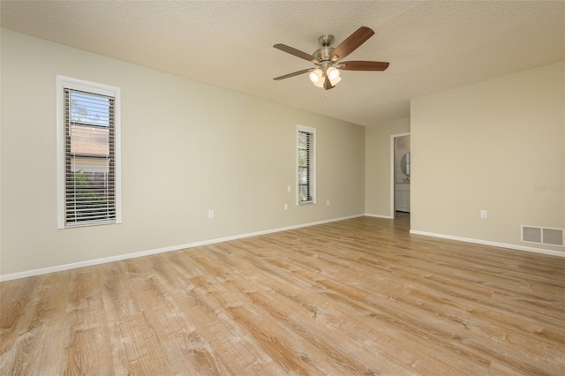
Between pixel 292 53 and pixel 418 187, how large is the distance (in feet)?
12.5

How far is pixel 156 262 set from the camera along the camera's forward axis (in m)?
3.16

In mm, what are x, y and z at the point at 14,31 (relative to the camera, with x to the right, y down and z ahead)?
(-2951, -1726, 2617)

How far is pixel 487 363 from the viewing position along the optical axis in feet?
4.52

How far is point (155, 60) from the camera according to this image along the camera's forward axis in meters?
3.25

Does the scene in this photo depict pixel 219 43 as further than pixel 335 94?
No

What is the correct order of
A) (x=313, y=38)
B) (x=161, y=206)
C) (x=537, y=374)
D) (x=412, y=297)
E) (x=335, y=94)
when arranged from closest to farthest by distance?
1. (x=537, y=374)
2. (x=412, y=297)
3. (x=313, y=38)
4. (x=161, y=206)
5. (x=335, y=94)

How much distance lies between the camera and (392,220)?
6.47 metres

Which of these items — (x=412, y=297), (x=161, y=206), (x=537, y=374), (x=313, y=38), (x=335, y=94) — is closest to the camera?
(x=537, y=374)

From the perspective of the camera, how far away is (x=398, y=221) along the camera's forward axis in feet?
20.8

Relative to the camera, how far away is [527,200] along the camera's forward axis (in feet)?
11.9

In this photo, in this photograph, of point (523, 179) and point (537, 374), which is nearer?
point (537, 374)

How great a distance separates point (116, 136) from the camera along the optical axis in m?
3.21

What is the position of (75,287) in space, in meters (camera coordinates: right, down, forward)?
(-2.11, 1.01, 2.42)

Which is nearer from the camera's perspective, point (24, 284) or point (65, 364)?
point (65, 364)

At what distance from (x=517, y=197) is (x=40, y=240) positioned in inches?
258

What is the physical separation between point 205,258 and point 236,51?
278 cm

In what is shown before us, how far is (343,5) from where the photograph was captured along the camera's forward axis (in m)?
2.22

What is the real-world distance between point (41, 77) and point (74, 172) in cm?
113

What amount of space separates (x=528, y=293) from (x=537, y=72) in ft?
10.8

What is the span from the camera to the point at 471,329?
170 centimetres

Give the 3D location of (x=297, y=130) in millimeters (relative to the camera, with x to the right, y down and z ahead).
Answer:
(356, -1332, 5473)

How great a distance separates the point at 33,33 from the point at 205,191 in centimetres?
270
